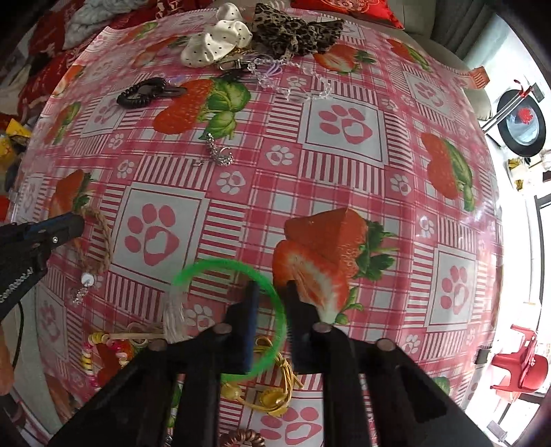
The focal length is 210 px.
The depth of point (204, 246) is 13 centimetres.
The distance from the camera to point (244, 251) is 13 centimetres.
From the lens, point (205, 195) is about 14 centimetres away.
